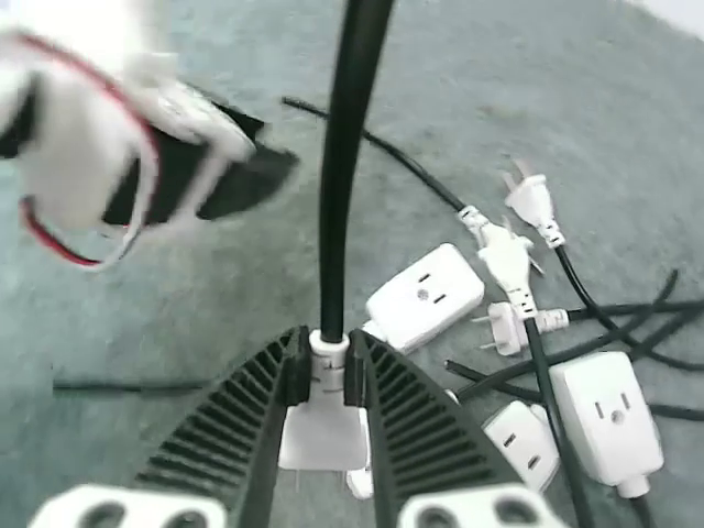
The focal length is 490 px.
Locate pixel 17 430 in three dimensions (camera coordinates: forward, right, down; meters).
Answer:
(0.212, -0.148, 0.071)

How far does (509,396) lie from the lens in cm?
23.0

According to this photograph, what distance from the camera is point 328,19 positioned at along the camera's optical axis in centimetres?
34.9

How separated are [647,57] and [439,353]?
278 millimetres

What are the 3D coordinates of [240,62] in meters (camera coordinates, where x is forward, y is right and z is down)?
(0.324, -0.080, -0.132)

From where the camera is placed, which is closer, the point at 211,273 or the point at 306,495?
the point at 306,495

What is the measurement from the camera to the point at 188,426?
0.303ft

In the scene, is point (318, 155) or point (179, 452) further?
point (318, 155)

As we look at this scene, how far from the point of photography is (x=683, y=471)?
21.9cm

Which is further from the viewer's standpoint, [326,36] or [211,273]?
[326,36]

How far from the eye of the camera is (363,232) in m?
0.27

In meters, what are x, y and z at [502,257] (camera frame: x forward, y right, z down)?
(0.239, 0.067, -0.003)

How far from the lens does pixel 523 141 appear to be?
0.31 meters

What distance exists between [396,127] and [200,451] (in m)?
0.26

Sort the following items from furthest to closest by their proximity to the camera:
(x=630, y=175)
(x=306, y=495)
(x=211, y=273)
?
(x=630, y=175)
(x=211, y=273)
(x=306, y=495)

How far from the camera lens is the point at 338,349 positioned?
12.6 cm

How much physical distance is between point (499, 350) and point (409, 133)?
0.471ft

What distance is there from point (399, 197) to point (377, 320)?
0.275 ft

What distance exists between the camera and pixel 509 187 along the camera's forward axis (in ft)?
0.93

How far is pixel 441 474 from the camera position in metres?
0.09

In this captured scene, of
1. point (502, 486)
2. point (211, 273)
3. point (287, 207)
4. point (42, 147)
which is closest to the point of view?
point (502, 486)

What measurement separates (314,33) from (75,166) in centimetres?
24.7

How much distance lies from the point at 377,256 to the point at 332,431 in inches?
5.43
